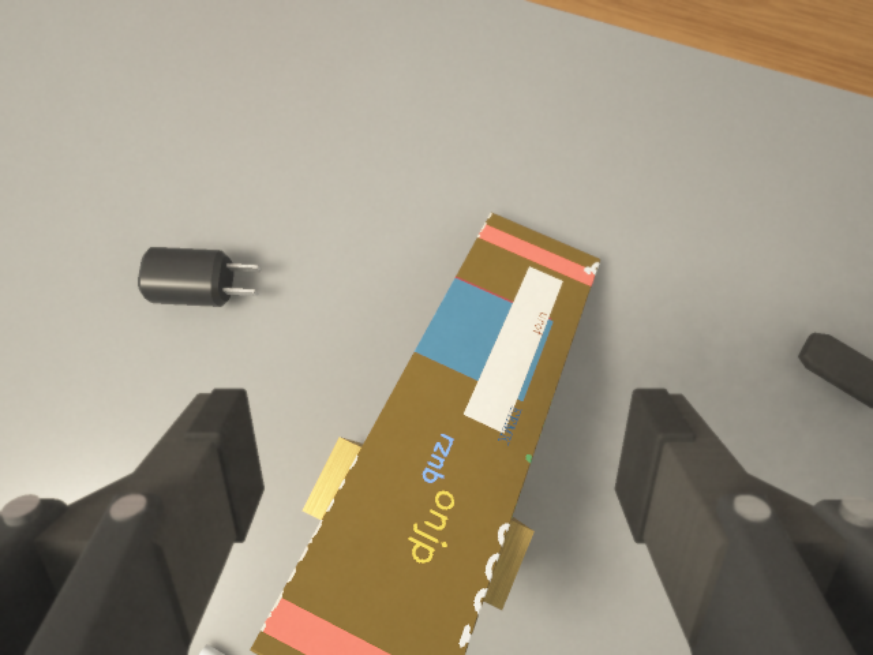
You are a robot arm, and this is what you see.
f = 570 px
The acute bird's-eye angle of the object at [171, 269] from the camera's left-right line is 3 degrees.
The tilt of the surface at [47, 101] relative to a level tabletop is 0 degrees.
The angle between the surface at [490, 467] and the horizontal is 23 degrees.
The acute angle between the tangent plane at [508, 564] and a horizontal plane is 0 degrees.
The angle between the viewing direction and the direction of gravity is 13 degrees.
